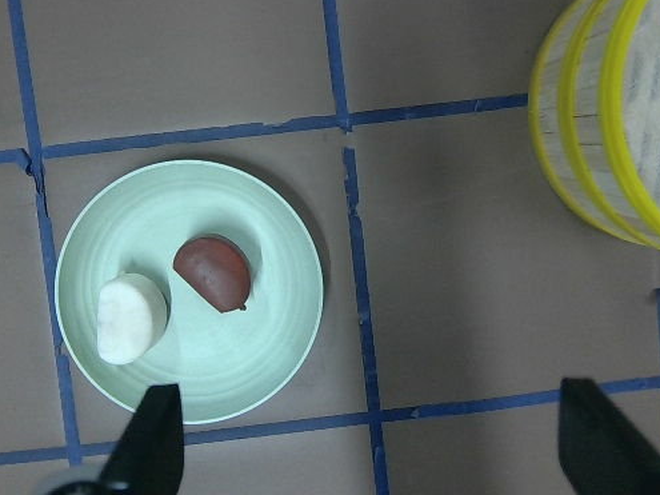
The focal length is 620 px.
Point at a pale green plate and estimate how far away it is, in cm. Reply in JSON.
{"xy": [230, 360], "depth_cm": 48.7}
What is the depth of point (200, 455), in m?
0.496
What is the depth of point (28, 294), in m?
0.485
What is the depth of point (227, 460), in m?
0.496
